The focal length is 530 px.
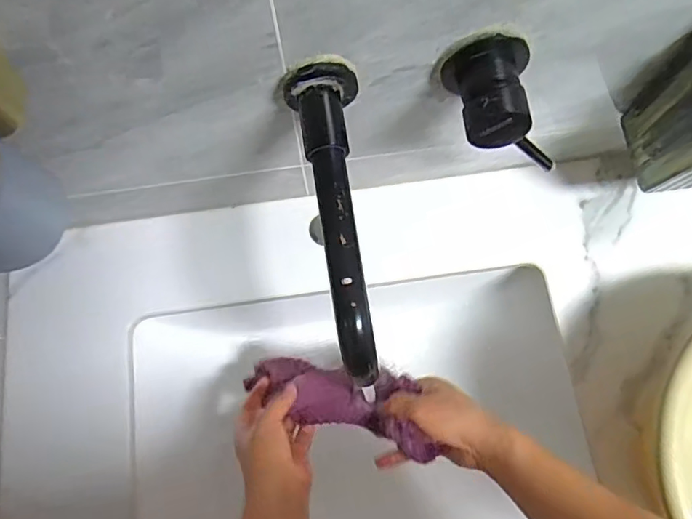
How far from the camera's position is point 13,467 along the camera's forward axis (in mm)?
496

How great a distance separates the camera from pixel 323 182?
13.94 inches

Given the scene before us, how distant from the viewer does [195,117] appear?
0.411 metres

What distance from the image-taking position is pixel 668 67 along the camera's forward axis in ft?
1.371

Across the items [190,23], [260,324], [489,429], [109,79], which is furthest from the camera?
[260,324]

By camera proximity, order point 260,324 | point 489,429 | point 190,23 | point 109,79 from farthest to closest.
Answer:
point 260,324, point 489,429, point 109,79, point 190,23

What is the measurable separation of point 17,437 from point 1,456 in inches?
0.96

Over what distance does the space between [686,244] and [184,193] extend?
1.707 ft

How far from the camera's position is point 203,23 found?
1.052 ft

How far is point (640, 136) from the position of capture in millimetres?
467

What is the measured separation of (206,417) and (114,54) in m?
0.400

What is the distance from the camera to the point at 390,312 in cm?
67.2

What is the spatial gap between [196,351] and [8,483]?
212 mm

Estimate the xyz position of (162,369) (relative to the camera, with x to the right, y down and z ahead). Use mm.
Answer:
(-194, 117, 556)

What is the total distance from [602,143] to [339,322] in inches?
14.15

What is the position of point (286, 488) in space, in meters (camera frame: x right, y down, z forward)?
(-0.048, 0.183, 0.420)

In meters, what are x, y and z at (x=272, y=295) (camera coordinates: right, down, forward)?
(-0.075, 0.037, 0.541)

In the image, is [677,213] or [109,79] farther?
[677,213]

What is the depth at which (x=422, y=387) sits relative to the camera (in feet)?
1.627

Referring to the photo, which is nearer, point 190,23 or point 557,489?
point 190,23

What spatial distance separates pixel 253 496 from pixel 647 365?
0.385 m

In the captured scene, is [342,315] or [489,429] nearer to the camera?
[342,315]

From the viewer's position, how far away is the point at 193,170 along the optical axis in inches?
19.00
